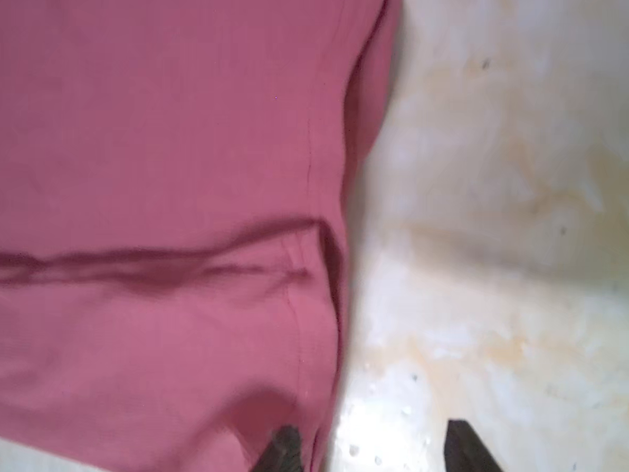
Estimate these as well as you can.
Report the point-to-point distance between the surface at 200,353 and the surface at 593,167. Round it.
=> 18 cm
depth from camera for the surface at 292,75
Round it.
=> 15 cm
Tell which is farther away: the surface at 148,48 or the surface at 348,159.
=> the surface at 148,48
